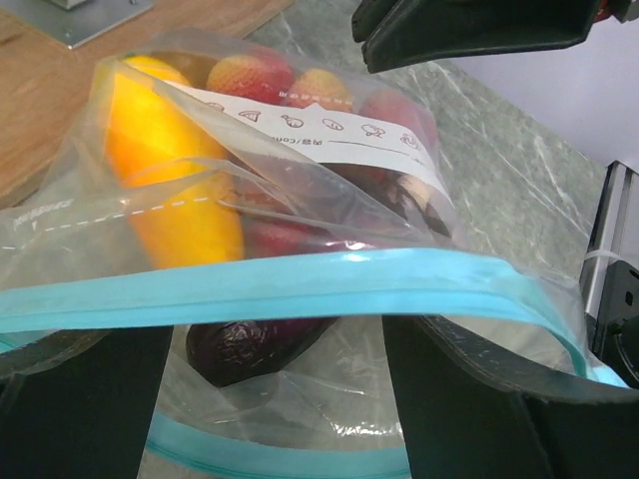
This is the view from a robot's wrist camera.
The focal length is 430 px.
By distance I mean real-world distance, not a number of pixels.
What's the distance between point 189,161 and point 189,391?
Answer:
10.7 centimetres
please estimate depth for point 189,161
Answer:
15.2 centimetres
Pick the nearer of point 317,173 and point 454,324.
Answer:
point 454,324
From the camera, how far is point 414,191?
Answer:
16.0 centimetres
Measure point 317,173 to point 454,324, straight line.
Answer:
7.0 centimetres
Can you measure point 130,157 to point 176,159?
Answer:
2.1 centimetres
I want to know how far point 176,159 is from the camera.
Answer:
15.4 centimetres
